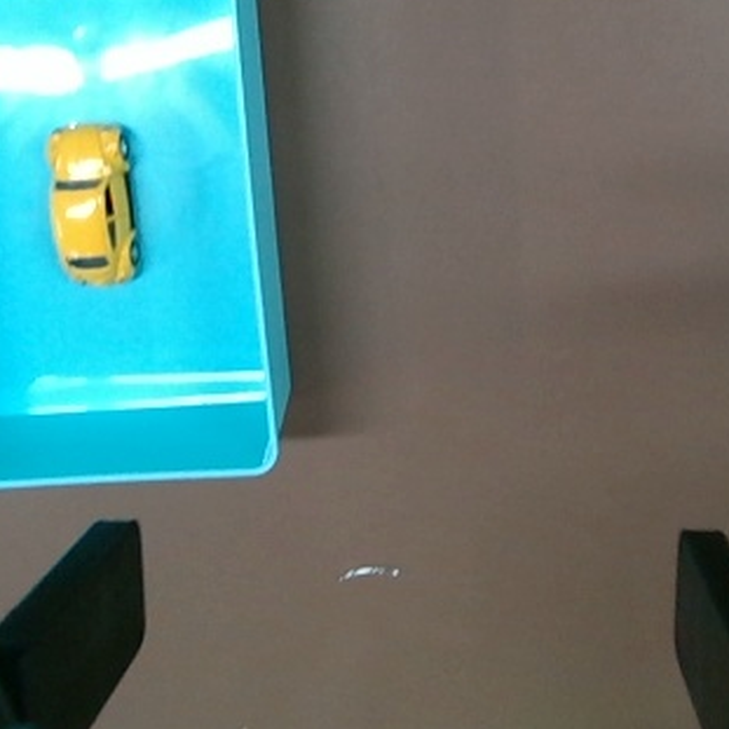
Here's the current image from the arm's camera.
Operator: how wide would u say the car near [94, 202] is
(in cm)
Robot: 4.8 centimeters
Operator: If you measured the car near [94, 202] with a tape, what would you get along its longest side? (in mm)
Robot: 103 millimeters
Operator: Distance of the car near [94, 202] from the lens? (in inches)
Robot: 22.2 inches
